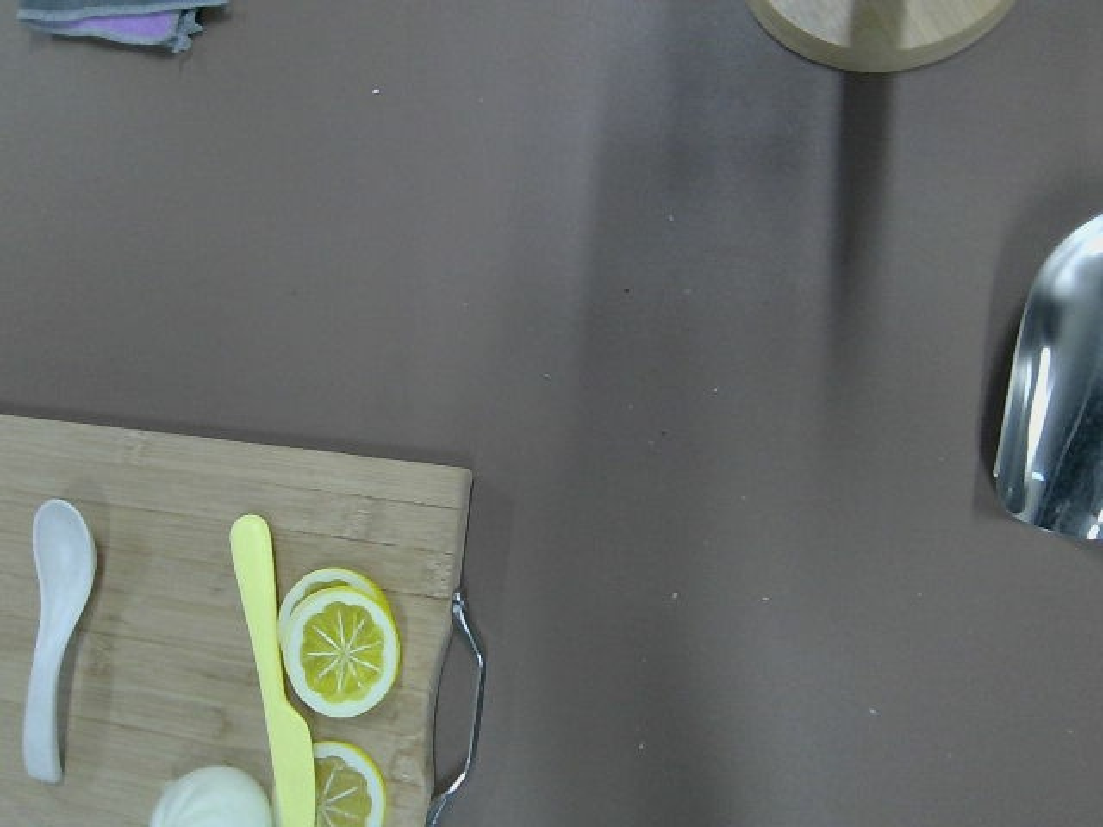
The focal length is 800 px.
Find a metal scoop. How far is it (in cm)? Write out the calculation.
Pixel: (1052, 438)
Endpoints: (1048, 257), (1048, 529)
Size in the image = 529 - 257 = 272 px
Actual size ≈ 12.0 cm
Depth = focal length · actual size / size in the image = 800 · 12.0 / 272 = 35.3 cm
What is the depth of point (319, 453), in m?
0.414
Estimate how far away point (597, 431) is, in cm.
40.7
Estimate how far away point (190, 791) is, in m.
0.379
